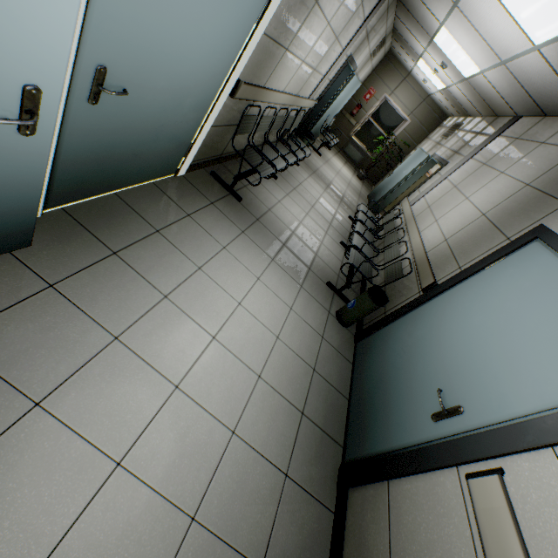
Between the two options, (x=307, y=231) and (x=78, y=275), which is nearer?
(x=78, y=275)

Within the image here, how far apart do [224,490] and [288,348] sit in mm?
1290

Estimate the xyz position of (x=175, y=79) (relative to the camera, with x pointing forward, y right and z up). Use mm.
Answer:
(2023, -749, 1445)

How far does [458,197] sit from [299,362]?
12.1ft

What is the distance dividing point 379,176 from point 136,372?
11718mm

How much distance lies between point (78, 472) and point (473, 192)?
5.15 metres

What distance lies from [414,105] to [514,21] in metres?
7.99

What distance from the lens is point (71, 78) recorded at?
1.41 m

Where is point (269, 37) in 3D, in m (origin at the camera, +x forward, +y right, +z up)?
(2.66, -0.09, 2.31)

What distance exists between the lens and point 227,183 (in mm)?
3896

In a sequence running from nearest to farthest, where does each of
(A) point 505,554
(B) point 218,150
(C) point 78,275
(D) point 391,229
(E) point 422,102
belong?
(A) point 505,554, (C) point 78,275, (B) point 218,150, (D) point 391,229, (E) point 422,102

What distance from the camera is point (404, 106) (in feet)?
32.6

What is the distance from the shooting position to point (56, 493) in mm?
1248

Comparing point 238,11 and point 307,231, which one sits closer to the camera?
point 238,11

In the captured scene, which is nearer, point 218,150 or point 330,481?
point 330,481

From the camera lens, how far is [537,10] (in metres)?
2.58

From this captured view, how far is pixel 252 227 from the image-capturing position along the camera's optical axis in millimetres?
3648

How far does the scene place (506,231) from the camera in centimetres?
285

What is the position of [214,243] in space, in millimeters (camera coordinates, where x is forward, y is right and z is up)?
(2955, -688, 374)

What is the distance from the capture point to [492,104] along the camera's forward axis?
531cm

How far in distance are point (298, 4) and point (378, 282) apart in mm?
3442

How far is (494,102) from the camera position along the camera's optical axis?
202 inches

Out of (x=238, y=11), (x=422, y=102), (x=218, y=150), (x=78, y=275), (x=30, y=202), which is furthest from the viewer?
(x=422, y=102)
